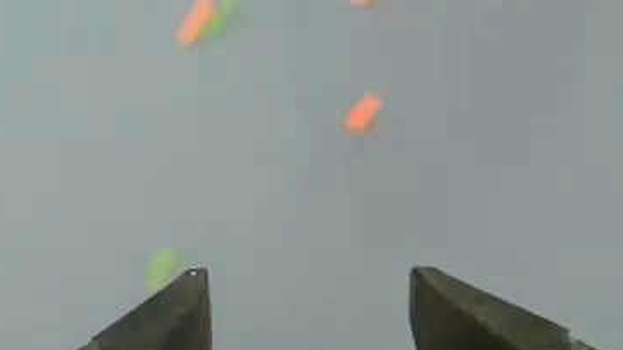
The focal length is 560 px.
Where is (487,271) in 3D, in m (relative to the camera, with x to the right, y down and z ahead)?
(0.105, 0.059, 0.346)

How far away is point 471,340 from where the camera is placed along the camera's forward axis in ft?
0.266

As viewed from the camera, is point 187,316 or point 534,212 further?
point 534,212

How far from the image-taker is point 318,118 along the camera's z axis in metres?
0.374

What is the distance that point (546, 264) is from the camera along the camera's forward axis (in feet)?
1.167

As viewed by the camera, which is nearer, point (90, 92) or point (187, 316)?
point (187, 316)

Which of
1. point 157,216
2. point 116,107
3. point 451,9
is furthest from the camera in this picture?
point 451,9

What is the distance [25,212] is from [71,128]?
0.201ft

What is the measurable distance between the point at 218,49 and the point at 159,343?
0.336 m

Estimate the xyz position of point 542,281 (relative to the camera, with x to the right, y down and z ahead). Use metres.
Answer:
(0.139, 0.065, 0.350)

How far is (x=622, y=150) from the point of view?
0.405 m

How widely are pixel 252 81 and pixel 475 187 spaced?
16.1cm

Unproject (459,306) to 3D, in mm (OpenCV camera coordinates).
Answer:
(22, 20, 86)

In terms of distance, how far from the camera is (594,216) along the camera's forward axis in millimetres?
378

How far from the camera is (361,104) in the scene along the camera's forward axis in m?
0.385

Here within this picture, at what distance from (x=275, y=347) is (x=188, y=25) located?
22.8 cm

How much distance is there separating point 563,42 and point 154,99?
0.305m

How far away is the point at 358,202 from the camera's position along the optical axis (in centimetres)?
35.2

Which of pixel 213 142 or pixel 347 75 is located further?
pixel 347 75

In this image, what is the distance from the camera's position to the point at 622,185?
1.288 ft

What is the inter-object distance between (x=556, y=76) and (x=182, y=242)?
0.964ft

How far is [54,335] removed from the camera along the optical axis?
28.3 cm

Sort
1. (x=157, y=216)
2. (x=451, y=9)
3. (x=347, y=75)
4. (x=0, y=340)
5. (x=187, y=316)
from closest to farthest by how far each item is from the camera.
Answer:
1. (x=187, y=316)
2. (x=0, y=340)
3. (x=157, y=216)
4. (x=347, y=75)
5. (x=451, y=9)
